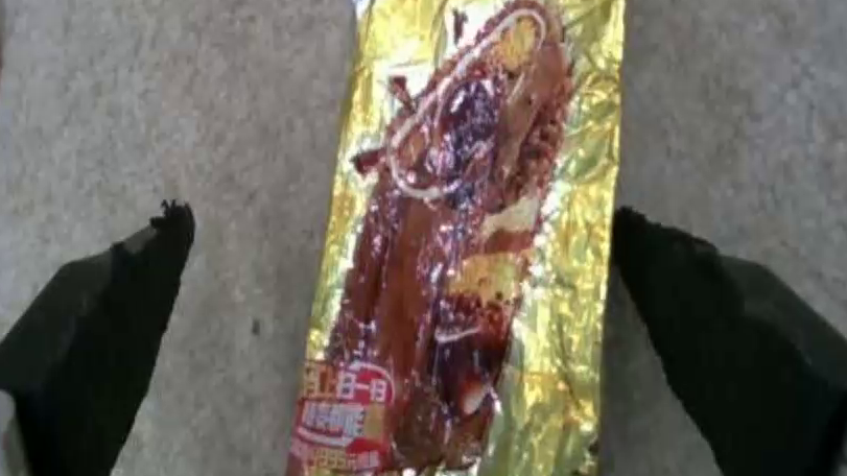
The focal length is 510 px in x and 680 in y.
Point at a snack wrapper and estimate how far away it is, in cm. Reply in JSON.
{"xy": [445, 434], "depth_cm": 11.3}
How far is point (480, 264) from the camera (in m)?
0.114
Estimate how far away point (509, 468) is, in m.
0.107
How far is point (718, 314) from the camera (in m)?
0.086
